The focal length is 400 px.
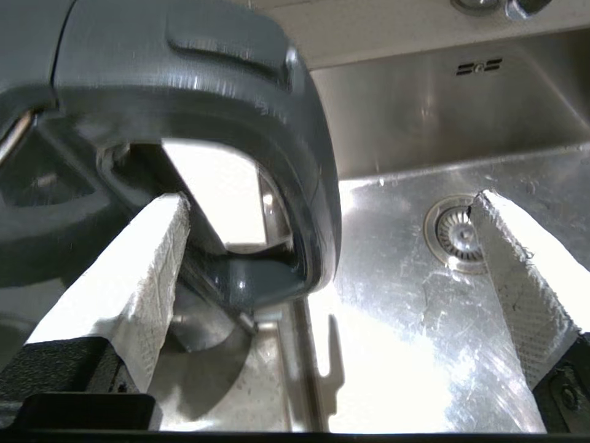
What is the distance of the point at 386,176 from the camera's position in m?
0.572

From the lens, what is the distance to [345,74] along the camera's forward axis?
40.4 cm

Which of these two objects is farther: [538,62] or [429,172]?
[429,172]

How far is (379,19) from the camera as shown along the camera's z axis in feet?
1.342

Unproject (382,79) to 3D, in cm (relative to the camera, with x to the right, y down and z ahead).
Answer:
(9.2, -14.9, 42.1)

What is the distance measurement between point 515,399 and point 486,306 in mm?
106

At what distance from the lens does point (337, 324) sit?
1.606 ft

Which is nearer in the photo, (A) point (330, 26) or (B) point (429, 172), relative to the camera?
(A) point (330, 26)

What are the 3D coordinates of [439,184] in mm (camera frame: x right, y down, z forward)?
(206, -53, 568)

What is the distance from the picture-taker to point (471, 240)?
20.66 inches

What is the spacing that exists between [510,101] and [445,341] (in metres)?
0.299

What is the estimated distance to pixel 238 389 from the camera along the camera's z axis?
0.259 m

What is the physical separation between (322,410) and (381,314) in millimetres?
131

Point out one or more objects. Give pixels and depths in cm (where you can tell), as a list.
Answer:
- electric kettle [158, 104]
- drain [450, 234]: 53.4 cm

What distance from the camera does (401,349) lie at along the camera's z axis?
1.558 ft

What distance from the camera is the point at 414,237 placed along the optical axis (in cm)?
53.5

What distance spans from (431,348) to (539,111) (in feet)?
1.069
